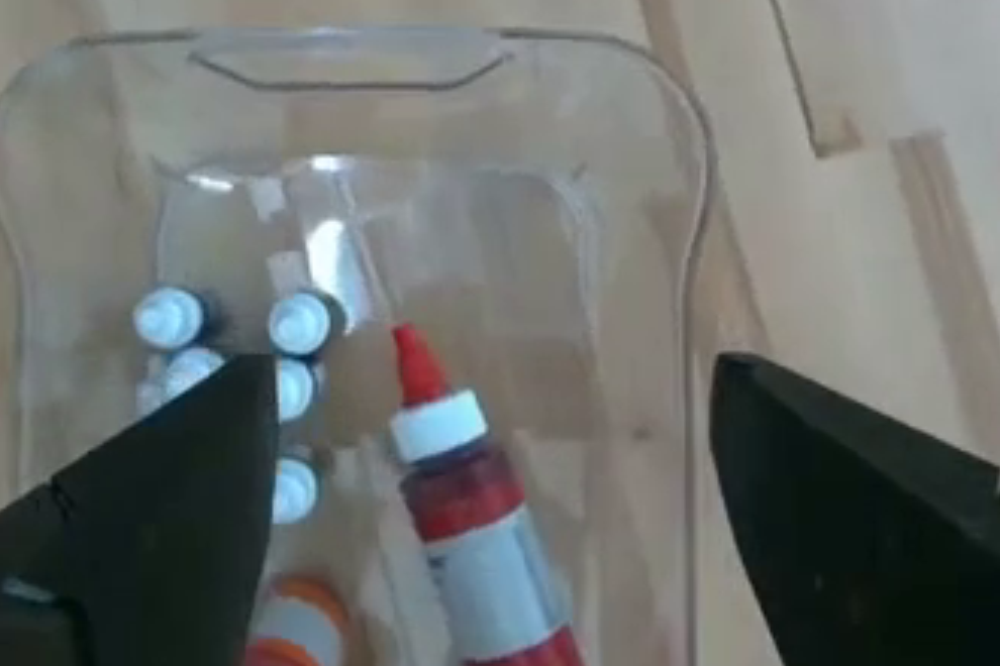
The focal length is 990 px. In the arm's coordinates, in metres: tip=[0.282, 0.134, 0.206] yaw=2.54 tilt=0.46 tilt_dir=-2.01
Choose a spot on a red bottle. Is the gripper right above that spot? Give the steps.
Red bottle: pixel (465, 497)
Going straight down, the gripper lands at: (509, 359)
Offset right in the image ≈ -0.012 m
Offset up in the image ≈ -0.039 m
Image right, in the arm's axes = (cos(yaw), sin(yaw)) = (cos(2.54), sin(2.54)) = (-0.824, 0.566)
Image up, in the arm's axes = (-sin(yaw), cos(yaw)) = (-0.566, -0.824)
Move = offset right × image right + offset up × image up = -0.012 × (-0.824, 0.566) + (-0.039) × (-0.566, -0.824) = (0.032, 0.025) m
Goal = tip + move = (0.282, 0.134) + (0.032, 0.025) = (0.314, 0.159) m
Distance to move = √(0.032² + 0.025²) = 0.041 m
Lined up (within 0.02 m)? 0.041 ≥ 0.02, so no
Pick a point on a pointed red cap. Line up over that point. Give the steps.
Pointed red cap: pixel (422, 382)
Going straight down, the gripper lands at: (509, 359)
Offset right in the image ≈ -0.026 m
Offset up in the image ≈ -0.007 m
Image right, in the arm's axes = (cos(yaw), sin(yaw)) = (cos(2.54), sin(2.54)) = (-0.824, 0.566)
Image up, in the arm's axes = (-sin(yaw), cos(yaw)) = (-0.566, -0.824)
Move = offset right × image right + offset up × image up = -0.026 × (-0.824, 0.566) + (-0.007) × (-0.566, -0.824) = (0.025, -0.009) m
Goal = tip + move = (0.282, 0.134) + (0.025, -0.009) = (0.307, 0.125) m
Distance to move = √(0.025² + (-0.009)²) = 0.027 m
Already lined up (within 0.02 m)? 0.027 ≥ 0.02, so no
